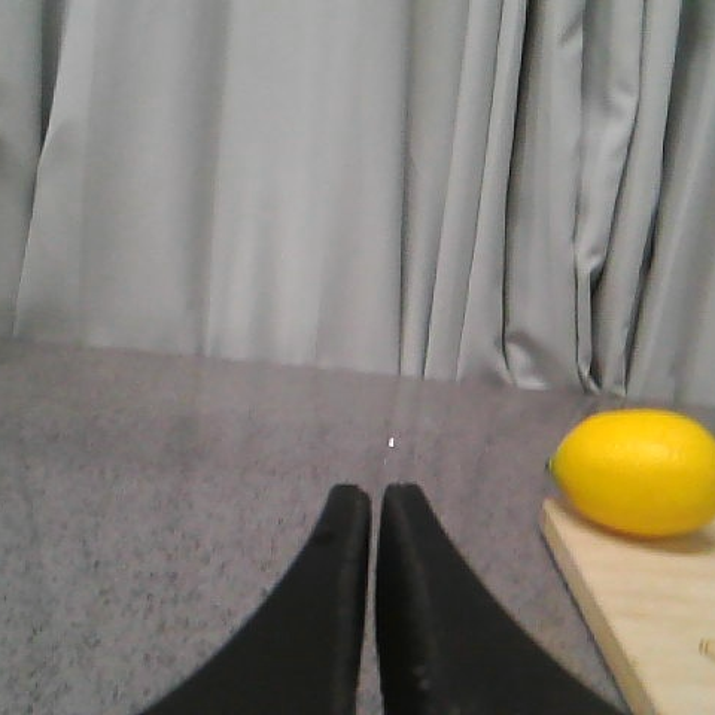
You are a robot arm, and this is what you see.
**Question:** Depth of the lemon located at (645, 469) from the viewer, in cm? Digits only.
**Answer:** 35.4

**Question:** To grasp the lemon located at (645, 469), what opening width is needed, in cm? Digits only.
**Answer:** 7.5

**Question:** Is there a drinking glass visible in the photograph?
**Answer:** No, there is no drinking glass visible in the photograph.

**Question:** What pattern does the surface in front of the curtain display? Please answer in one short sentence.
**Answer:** The surface displays a speckled pattern resembling granite.

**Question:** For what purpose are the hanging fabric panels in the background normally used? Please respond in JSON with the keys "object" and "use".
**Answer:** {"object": "curtain", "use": "covering a window or screening off an area to block light and provide privacy"}

